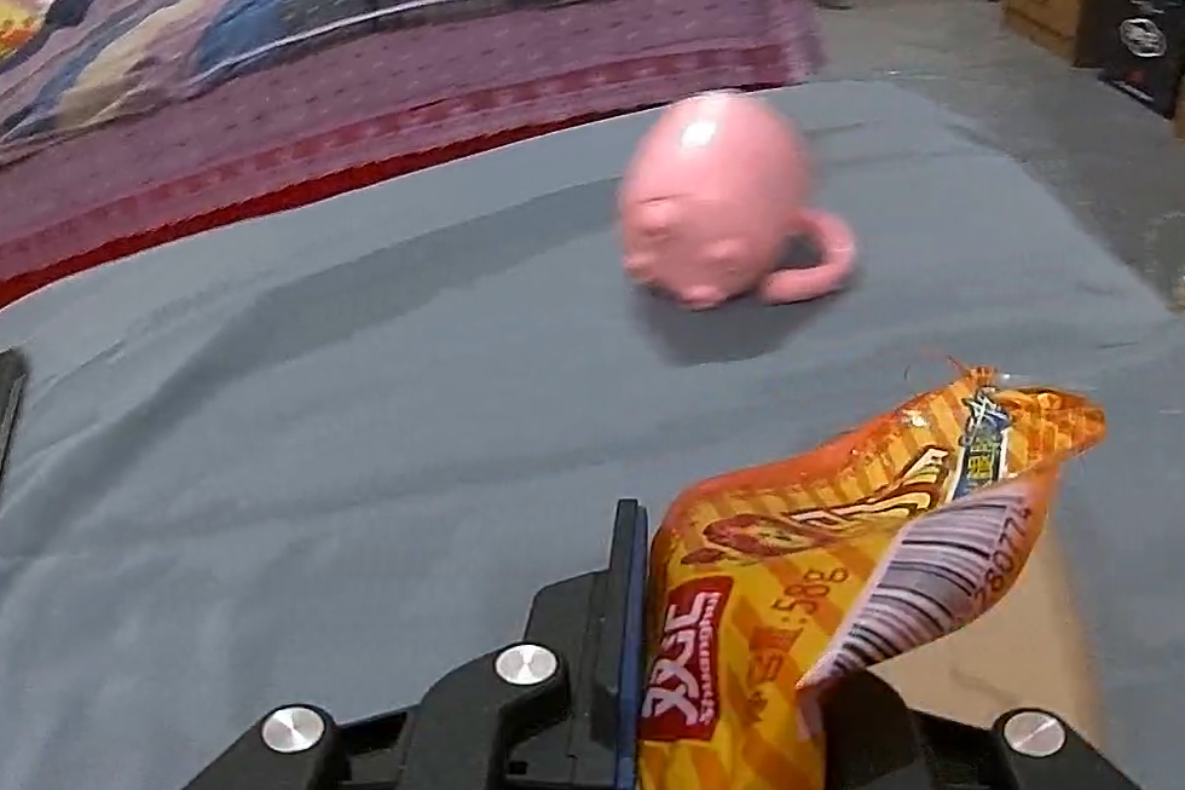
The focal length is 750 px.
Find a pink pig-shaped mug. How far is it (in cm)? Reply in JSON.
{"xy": [718, 178], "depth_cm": 29.5}
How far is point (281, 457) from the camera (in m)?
0.277
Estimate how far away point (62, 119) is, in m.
0.954
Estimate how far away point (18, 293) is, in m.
1.102
